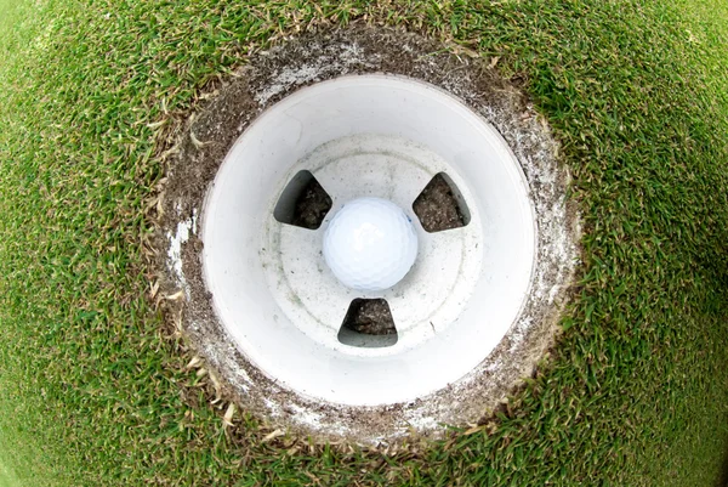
What's the range from the camera to the white golf ball at column 370, row 244? No need to be exact.
=> It's 30 cm away.
Tell me how far into the scene the spot at column 171, row 315 sits, measured from the camera. No need to be exact.
=> About 27 cm.
Please verify whether the lens is less than 50 cm from the spot at column 86, row 174. Return a boolean.
=> True
I'm wondering how far the white golf ball at column 370, row 244 is from the spot at column 86, row 174. No need to be exact.
=> About 12 cm, straight-line.
From this vantage point, how far off is the spot at column 279, row 38? No need to be exact.
=> 27 cm or so.
How far from the camera would you say the spot at column 621, row 132 is? No need to be exact.
=> 27 cm, roughly.
Can you measure the spot at column 279, row 38 to the spot at column 171, row 315? No need to be exact.
=> My estimate is 12 cm.
